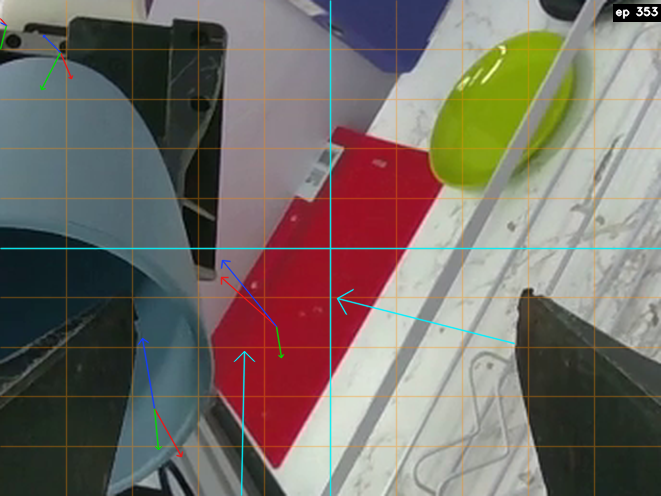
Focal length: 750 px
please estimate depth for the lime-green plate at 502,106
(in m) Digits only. 0.632
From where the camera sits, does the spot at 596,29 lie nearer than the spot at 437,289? no
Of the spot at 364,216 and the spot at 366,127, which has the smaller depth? spot at 364,216
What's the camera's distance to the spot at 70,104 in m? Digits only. 0.173
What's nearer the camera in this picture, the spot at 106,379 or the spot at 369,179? spot at 106,379
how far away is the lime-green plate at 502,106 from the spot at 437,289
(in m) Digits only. 0.272
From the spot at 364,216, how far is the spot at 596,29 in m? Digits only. 0.272
